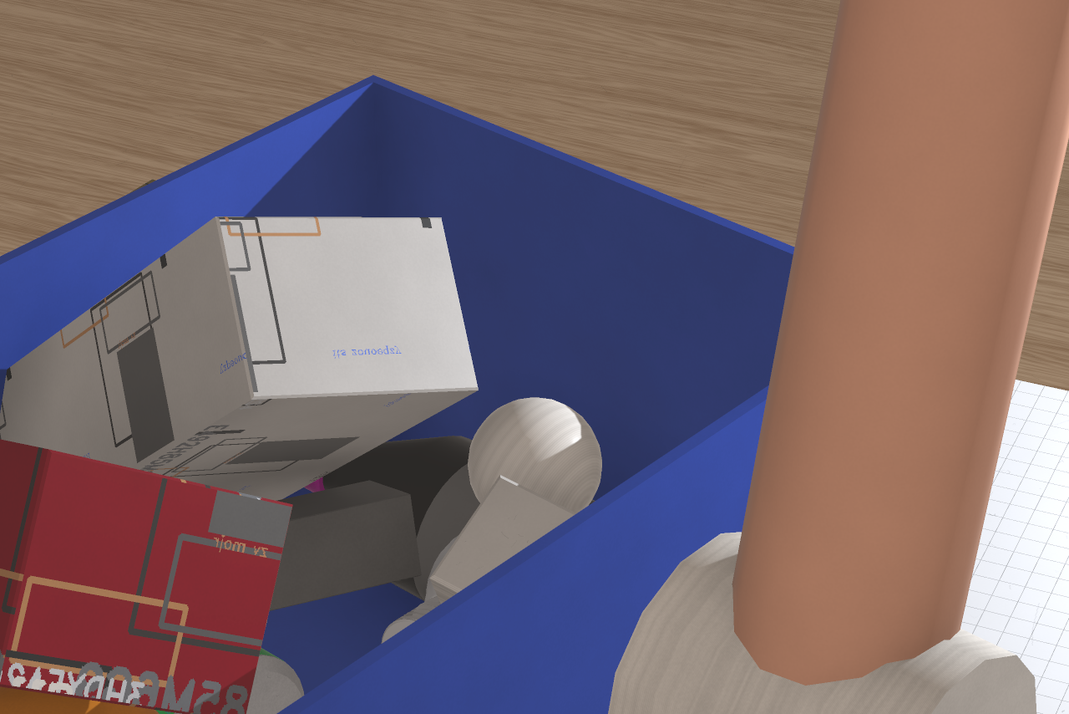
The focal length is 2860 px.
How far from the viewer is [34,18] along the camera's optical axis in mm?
3029

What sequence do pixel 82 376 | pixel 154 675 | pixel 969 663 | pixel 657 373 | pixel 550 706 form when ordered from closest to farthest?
1. pixel 969 663
2. pixel 154 675
3. pixel 550 706
4. pixel 82 376
5. pixel 657 373

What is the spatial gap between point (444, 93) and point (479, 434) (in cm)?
191.8

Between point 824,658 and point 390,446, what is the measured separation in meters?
0.368

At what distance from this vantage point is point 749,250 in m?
1.014

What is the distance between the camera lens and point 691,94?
112.78 inches

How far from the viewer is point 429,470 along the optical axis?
3.531ft

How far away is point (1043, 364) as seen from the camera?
2.432m

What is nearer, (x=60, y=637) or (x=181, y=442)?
(x=60, y=637)

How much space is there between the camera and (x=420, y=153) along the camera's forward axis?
1115 millimetres

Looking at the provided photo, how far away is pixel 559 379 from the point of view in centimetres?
111.4

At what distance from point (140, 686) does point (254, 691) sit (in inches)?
5.83

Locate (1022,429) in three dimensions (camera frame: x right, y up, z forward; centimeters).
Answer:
(20.7, -3.1, 121.2)

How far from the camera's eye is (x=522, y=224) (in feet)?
3.580

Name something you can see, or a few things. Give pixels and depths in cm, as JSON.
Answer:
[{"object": "ball", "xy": [537, 452], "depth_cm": 96.4}]

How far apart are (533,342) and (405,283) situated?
0.185m

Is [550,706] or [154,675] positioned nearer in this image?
[154,675]

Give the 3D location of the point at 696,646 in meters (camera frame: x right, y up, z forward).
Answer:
(0.045, -0.080, 0.786)
